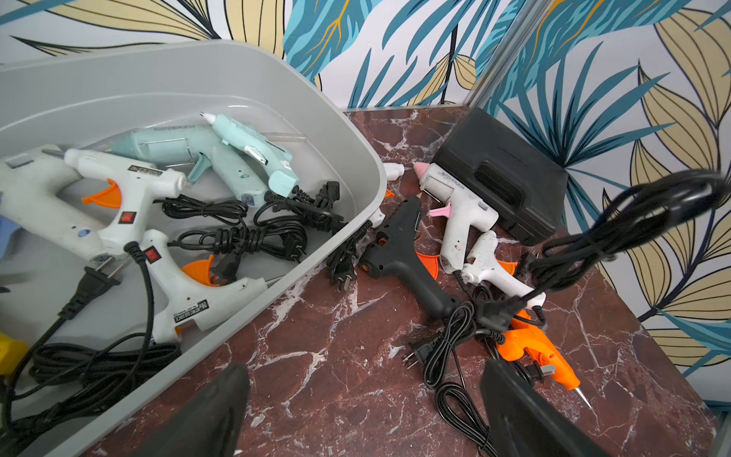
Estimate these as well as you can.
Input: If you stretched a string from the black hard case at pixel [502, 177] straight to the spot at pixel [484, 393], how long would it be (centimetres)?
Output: 43.3
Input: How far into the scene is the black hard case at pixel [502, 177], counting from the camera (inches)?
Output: 17.8
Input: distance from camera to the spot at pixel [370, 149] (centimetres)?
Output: 33.5
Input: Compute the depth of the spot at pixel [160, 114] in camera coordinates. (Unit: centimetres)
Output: 34.5
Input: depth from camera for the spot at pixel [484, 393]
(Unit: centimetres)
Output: 9.5
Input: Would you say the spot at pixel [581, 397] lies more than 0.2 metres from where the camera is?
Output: yes
